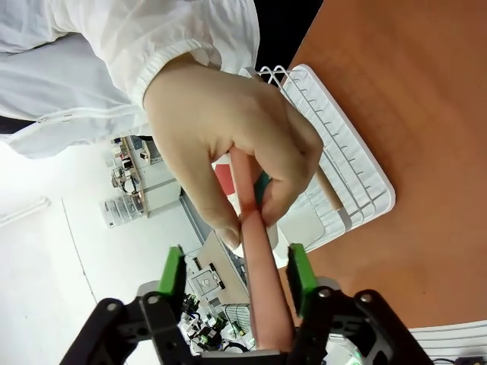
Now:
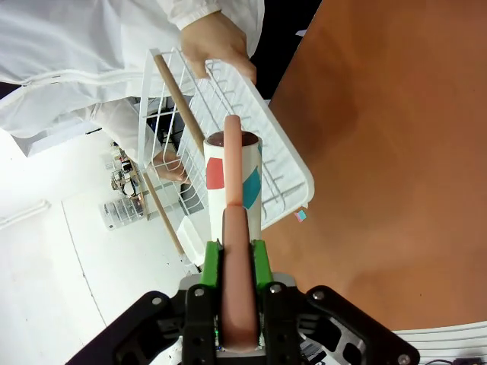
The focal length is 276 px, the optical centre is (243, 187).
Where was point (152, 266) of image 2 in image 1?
[152, 264]
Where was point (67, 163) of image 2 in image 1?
[67, 160]
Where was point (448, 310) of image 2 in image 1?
[452, 308]
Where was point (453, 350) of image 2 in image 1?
[455, 349]
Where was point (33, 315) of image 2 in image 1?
[32, 312]
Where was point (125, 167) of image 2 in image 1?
[126, 164]
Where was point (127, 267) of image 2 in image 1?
[127, 264]
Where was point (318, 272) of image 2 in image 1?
[320, 270]
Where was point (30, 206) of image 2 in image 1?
[30, 203]
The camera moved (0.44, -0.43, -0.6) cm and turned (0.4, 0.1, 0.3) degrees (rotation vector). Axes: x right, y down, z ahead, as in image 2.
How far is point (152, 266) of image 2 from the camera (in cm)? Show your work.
In image 1: (152, 264)
Lens distortion: too large to triangulate
Depth ≈ 486.0 cm
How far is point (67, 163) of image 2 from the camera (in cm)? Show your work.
In image 1: (67, 160)
Lens distortion: too large to triangulate
Depth ≈ 436.6 cm
